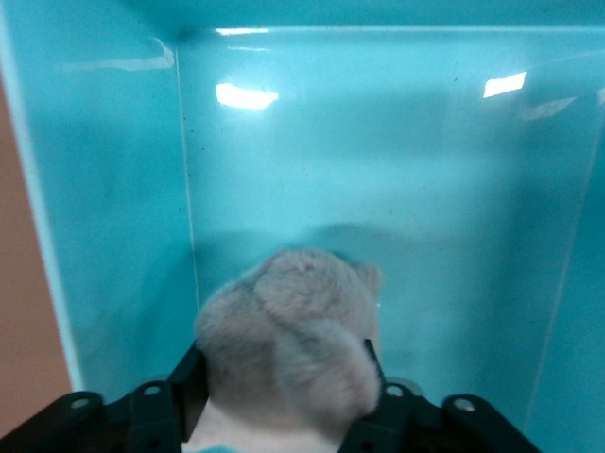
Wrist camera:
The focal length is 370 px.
the blue container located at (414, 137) left or right of hand = right
up-down alignment to the blue container, tool frame (millimeters) = 109 up
forward end effector travel left to the blue container (millimeters) = 39
gripper tip distance to the pale grey plush toy (millimeters) = 39
